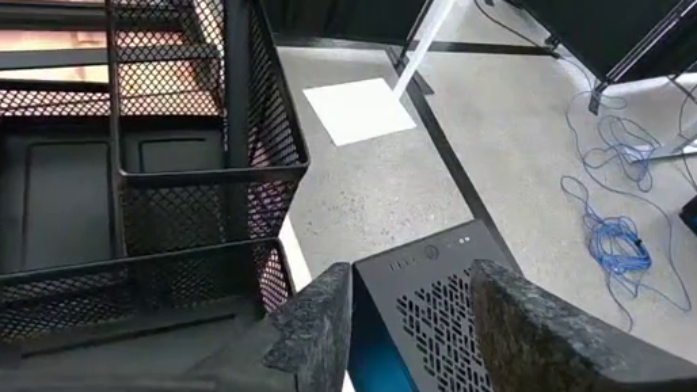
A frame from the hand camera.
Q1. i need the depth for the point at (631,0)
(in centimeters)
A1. Close to 199 centimeters.

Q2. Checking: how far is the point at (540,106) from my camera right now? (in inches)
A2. Roughly 78 inches.

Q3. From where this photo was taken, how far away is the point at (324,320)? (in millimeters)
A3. About 72 millimeters.

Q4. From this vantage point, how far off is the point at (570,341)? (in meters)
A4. Estimated at 0.06 meters.

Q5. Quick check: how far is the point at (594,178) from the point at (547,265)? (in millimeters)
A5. Close to 597 millimeters.

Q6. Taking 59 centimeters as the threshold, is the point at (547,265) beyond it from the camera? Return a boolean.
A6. true

